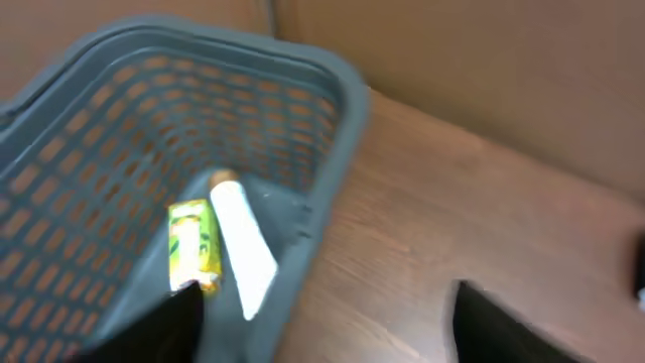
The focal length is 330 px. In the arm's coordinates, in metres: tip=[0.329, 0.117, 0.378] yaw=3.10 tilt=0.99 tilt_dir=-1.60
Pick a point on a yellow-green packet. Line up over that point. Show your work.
Yellow-green packet: pixel (191, 242)
Where the gripper would land: (324, 357)
Error right in the picture ≈ -0.178 m
Error up in the picture ≈ 0.131 m
Picture right, in the arm's axes = (cos(yaw), sin(yaw)) = (cos(3.10), sin(3.10)) = (-0.999, 0.042)
Picture up, in the arm's axes = (-sin(yaw), cos(yaw)) = (-0.042, -0.999)
Move = error right * picture right + error up * picture up = -0.178 * (-0.999, 0.042) + 0.131 * (-0.042, -0.999) = (0.172, -0.138) m
Target = tip + move = (0.329, 0.117) + (0.172, -0.138) = (0.501, -0.021) m
Length of the move = sqrt(0.172^2 + (-0.138)^2) = 0.221 m
Lined up before moving (within 0.02 m)? 0.221 >= 0.02, so no
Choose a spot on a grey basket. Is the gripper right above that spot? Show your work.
Grey basket: pixel (333, 111)
Where the gripper would land: (324, 357)
Error right in the picture ≈ 0.008 m
Error up in the picture ≈ 0.202 m
Picture right, in the arm's axes = (cos(yaw), sin(yaw)) = (cos(3.10), sin(3.10)) = (-0.999, 0.042)
Picture up, in the arm's axes = (-sin(yaw), cos(yaw)) = (-0.042, -0.999)
Move = error right * picture right + error up * picture up = 0.008 * (-0.999, 0.042) + 0.202 * (-0.042, -0.999) = (-0.016, -0.201) m
Target = tip + move = (0.329, 0.117) + (-0.016, -0.201) = (0.313, -0.084) m
Length of the move = sqrt((-0.016)^2 + (-0.201)^2) = 0.202 m
Lined up (within 0.02 m)? 0.202 >= 0.02, so no
